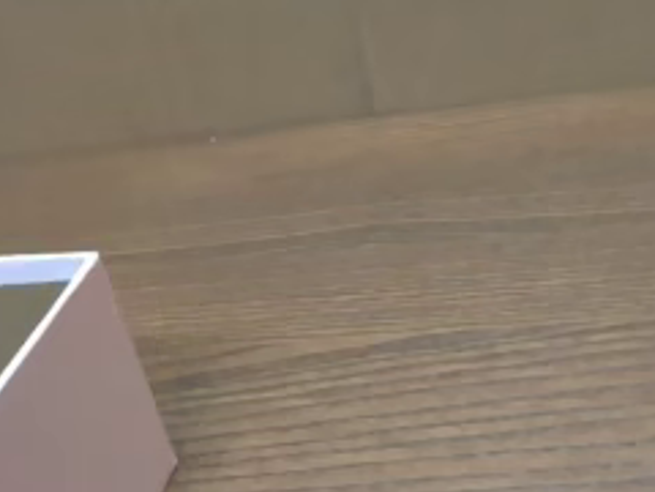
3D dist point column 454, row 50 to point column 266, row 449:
13.2 in
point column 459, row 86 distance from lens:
24.2 in
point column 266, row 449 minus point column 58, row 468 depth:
3.1 in
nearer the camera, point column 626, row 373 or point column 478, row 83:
Point column 626, row 373
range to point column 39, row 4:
24.8 in
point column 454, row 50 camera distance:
23.7 in
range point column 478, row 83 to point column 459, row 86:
0.5 in
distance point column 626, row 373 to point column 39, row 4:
18.8 in
